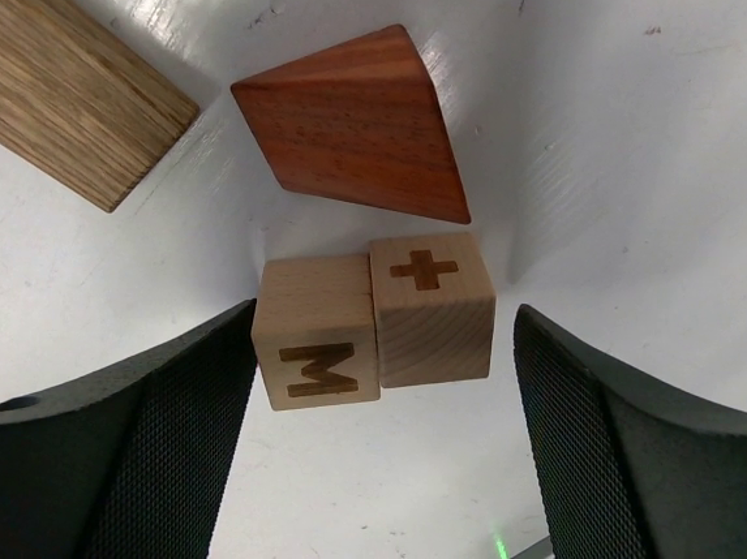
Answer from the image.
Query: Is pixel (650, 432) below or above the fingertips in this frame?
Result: Pixel (650, 432) appears below the fingertips in the frame.
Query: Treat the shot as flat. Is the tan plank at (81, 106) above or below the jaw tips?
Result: In the shot, the tan plank at (81, 106) is above the jaw tips.
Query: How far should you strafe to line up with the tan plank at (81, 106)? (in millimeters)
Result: Roughly 59 mm left for the tan plank at (81, 106).
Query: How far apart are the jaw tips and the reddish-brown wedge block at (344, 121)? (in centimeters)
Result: About 6.7 cm from the reddish-brown wedge block at (344, 121).
